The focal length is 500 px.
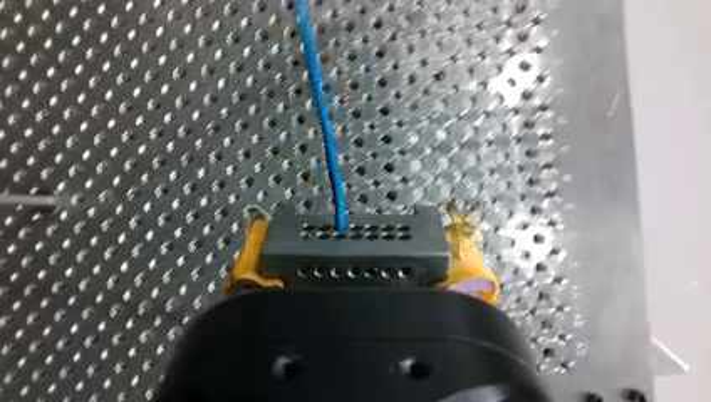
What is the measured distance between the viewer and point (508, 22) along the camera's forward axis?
35.3 centimetres

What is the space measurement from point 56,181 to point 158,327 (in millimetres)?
126

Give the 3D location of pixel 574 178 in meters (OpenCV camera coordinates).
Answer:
(0.155, -0.020, 0.353)

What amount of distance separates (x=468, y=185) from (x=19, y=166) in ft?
1.047

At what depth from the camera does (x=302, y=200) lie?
0.356 m

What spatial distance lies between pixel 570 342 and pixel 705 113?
19.5 centimetres

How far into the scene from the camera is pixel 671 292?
0.371 m

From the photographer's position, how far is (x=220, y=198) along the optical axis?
0.356 metres

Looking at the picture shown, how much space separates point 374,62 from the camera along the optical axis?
0.354m

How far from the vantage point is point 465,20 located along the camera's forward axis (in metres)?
0.353

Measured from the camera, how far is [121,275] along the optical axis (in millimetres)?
358

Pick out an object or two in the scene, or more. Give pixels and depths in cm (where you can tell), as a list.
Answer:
- table [124, 126]: 35.7 cm
- cable [322, 101]

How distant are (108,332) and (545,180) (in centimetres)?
32.8

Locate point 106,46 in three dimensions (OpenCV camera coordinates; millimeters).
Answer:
(-175, -114, 356)

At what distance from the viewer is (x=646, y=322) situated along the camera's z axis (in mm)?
353
